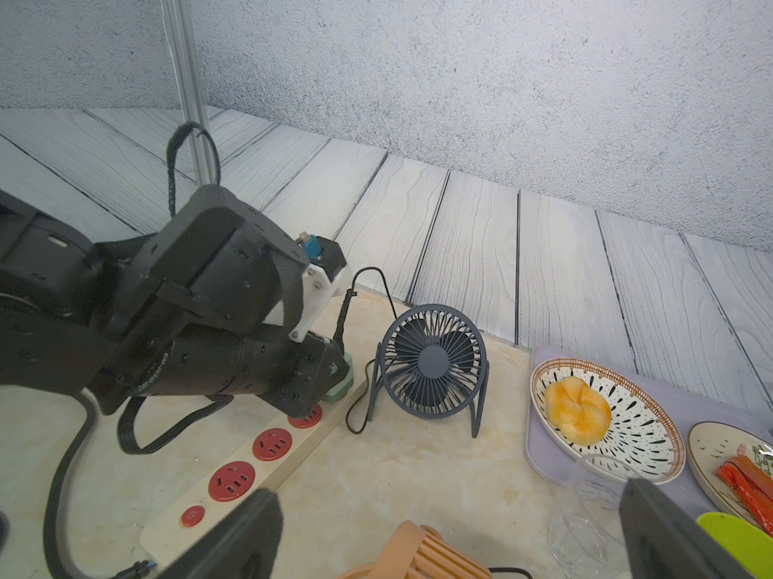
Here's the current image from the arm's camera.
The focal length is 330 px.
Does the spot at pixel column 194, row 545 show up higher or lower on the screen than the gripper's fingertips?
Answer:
Lower.
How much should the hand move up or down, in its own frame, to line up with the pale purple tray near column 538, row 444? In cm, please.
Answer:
Down 24.0 centimetres.
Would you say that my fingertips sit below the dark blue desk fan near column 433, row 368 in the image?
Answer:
Yes.
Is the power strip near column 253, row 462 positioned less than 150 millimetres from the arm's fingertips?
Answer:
No.
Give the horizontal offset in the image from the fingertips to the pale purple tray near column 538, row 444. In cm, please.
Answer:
Right 12.7 centimetres.
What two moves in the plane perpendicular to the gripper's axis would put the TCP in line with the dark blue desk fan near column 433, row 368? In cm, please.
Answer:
Left 0.5 centimetres; down 14.4 centimetres.
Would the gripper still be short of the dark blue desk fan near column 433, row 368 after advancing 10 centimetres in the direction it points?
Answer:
Yes.
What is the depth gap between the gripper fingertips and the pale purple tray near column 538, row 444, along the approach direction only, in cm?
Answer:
23.4 centimetres.
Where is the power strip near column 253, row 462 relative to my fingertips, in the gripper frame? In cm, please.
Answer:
Left 18.5 centimetres; down 18.8 centimetres; forward 16.4 centimetres.
